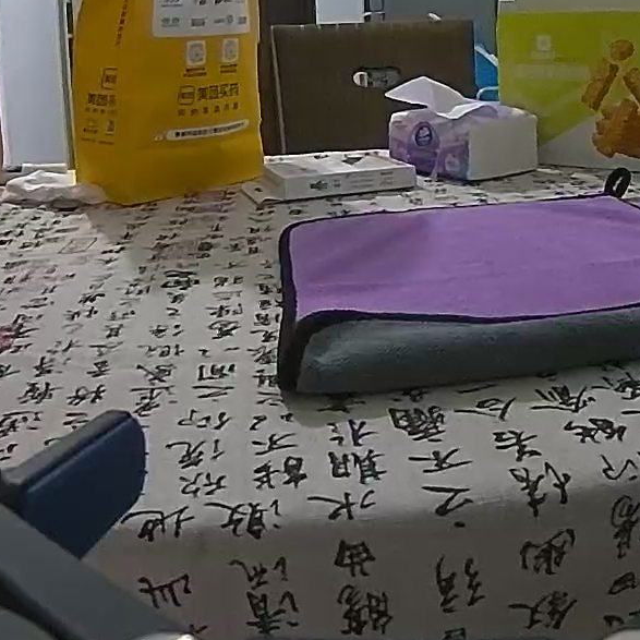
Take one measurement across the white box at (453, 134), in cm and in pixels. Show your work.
Actual span: about 16.3 cm
Endpoints: (395, 115), (538, 164)
Span in the image = sqrt((538 - 395)^2 + (164 - 115)^2) = 151 px
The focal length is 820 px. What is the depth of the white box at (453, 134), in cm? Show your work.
Distance from the camera = focal length * actual span / span in the image = 820 * 16.3 / 151 = 88.5 cm
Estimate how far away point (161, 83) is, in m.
0.751
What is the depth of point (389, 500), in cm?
27.0
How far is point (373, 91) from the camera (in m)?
1.597
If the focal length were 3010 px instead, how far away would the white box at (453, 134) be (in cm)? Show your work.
Distance from the camera = focal length * actual span / span in the image = 3010 * 16.3 / 151 = 324.9 cm
